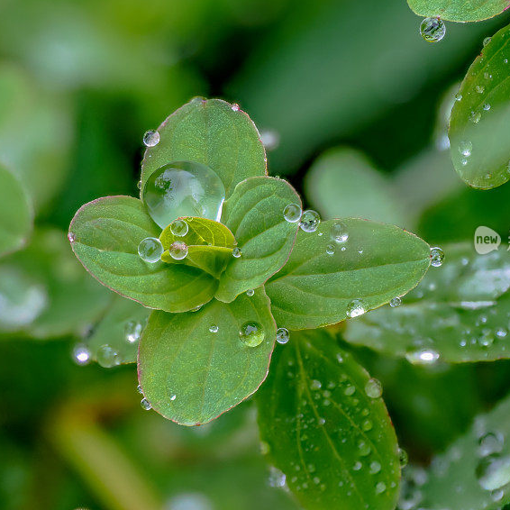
the green leaf at pixel <481, 309> distance from lens	0.064 m
the rosette of leaves camera distance	0.055 m
the large clear water droplet at pixel <183, 193> depth from viewpoint	0.056 m
point <465, 407> depth value	0.076 m
point <287, 206> range from camera	0.053 m
point <495, 259> distance from lens	0.066 m
viewer distance to point <216, 295>	0.056 m
measured distance the large clear water droplet at pixel <183, 193> to the green leaf at pixel <481, 309>	0.021 m
